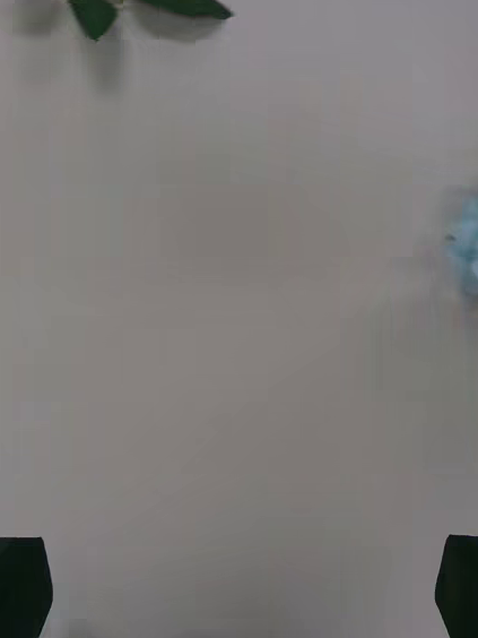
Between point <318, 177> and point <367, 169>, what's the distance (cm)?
4.6 centimeters
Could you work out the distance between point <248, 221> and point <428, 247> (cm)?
15.8 centimeters
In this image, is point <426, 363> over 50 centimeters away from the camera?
no
